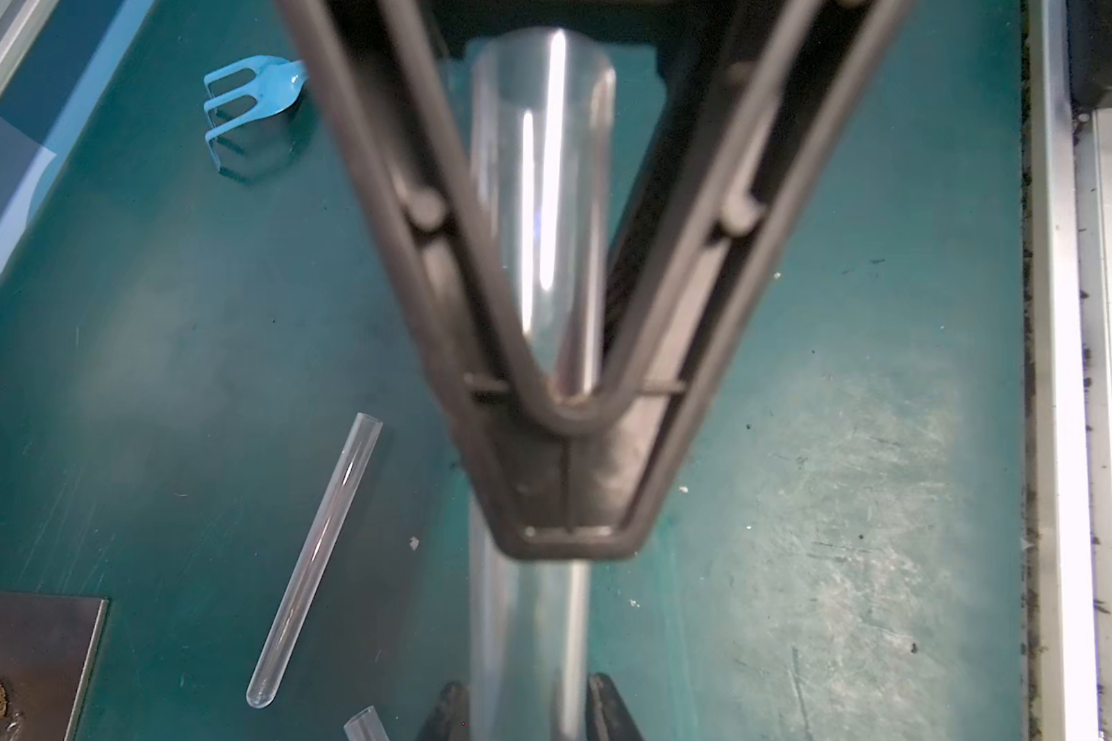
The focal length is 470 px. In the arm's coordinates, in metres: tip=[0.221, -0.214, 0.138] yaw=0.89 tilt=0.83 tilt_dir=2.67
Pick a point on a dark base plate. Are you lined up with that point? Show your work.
Dark base plate: at (3, 664)
Where the gripper would land if lowered vertically: (589, 640)
Offset right in the image ≈ -0.341 m
Offset up in the image ≈ -0.014 m
Image right, in the arm's axes = (cos(yaw), sin(yaw)) = (cos(0.89), sin(0.89)) = (0.629, 0.777)
Image up, in the arm's axes = (-sin(yaw), cos(yaw)) = (-0.777, 0.629)
Move = offset right × image right + offset up × image up = -0.341 × (0.629, 0.777) + (-0.014) × (-0.777, 0.629) = (-0.204, -0.274) m
New position = tip + move = (0.221, -0.214) + (-0.204, -0.274) = (0.017, -0.488) m
Length of the move = √((-0.204)² + (-0.274)²) = 0.342 m
Lined up (within 0.02 m)? 0.342 ≥ 0.02, so no
